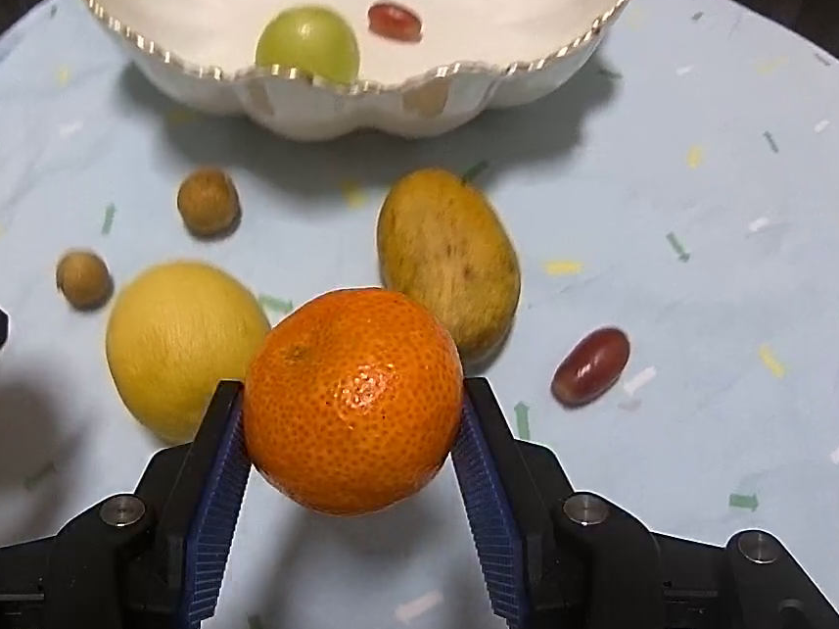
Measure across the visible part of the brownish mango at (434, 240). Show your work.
True span ≈ 6.4 cm
Edges: (386, 195), (515, 318)
Span in pixels = √((515 − 386)² + (318 − 195)²) = 178 px
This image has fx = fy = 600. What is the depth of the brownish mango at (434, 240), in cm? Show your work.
Depth = focal length × true span / span in pixels = 600 × 6.4 / 178 = 21.6 cm
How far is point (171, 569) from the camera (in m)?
0.07
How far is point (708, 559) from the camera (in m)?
0.07
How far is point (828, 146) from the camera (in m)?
0.27
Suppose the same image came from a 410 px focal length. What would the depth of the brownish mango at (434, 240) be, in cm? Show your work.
Depth = focal length × true span / span in pixels = 410 × 6.4 / 178 = 14.7 cm
